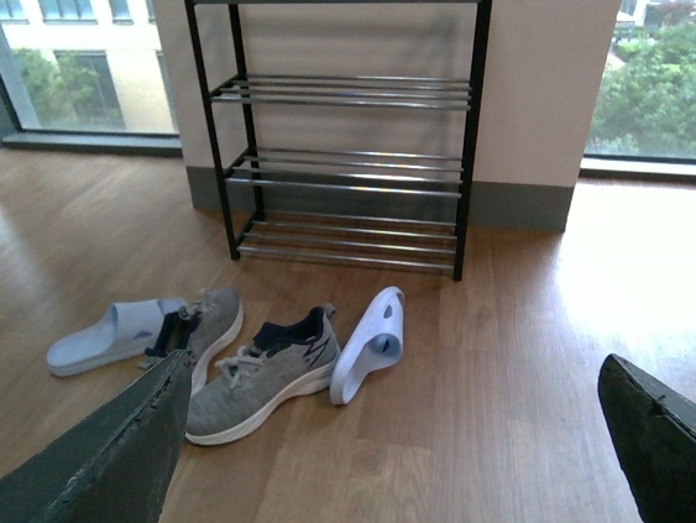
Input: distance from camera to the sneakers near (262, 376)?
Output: 0.736 m or so.
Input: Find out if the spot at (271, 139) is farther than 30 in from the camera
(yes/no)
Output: Yes
